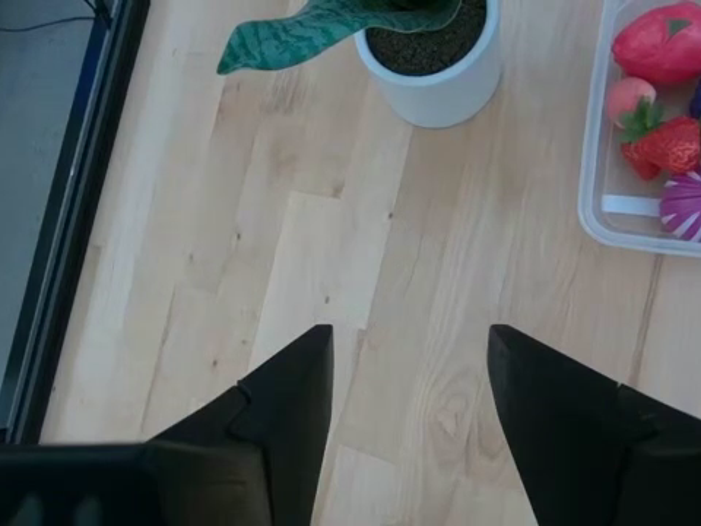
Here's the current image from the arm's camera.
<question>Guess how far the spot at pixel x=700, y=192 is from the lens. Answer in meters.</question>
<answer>0.269 m</answer>
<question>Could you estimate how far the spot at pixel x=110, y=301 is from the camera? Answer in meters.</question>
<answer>0.463 m</answer>
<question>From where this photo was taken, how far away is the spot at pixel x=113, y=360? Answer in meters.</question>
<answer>0.455 m</answer>
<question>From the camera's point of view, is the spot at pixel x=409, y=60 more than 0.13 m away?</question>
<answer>yep</answer>
